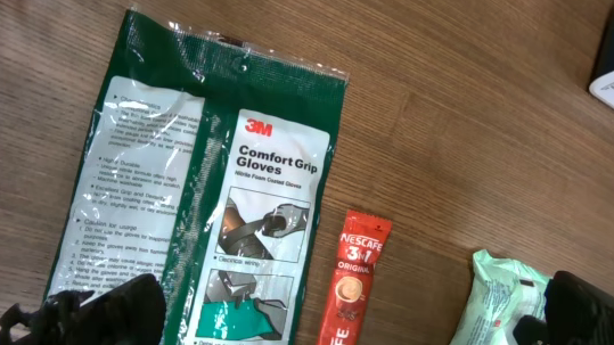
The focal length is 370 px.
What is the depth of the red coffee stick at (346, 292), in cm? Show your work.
Actual size: about 2.6 cm
Edge pixels: (331, 288), (367, 298)
Apparent size = sqrt((367 - 331)^2 + (298 - 288)^2) = 37 px
Distance from the camera = focal length * actual size / apparent size = 370 * 2.6 / 37 = 26.0 cm
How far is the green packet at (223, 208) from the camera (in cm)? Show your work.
Actual size: about 13.2 cm
Edge pixels: (79, 170), (313, 232)
Apparent size = sqrt((313 - 79)^2 + (232 - 170)^2) = 242 px
Distance from the camera = focal length * actual size / apparent size = 370 * 13.2 / 242 = 20.2 cm
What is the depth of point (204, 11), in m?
0.228
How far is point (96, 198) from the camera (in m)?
0.193
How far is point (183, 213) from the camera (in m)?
0.205
